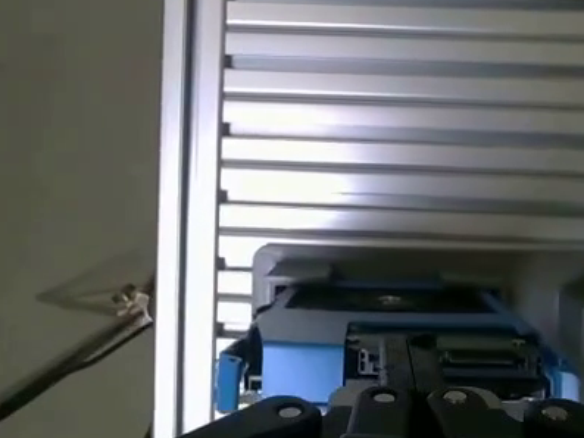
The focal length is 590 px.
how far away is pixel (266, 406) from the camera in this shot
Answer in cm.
11.0 cm
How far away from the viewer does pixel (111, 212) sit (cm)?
117.0 cm
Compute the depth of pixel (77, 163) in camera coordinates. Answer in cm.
117.0 cm
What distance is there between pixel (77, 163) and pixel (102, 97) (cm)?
13.7 cm
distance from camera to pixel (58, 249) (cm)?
119.2 cm
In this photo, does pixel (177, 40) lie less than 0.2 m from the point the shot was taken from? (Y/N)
N
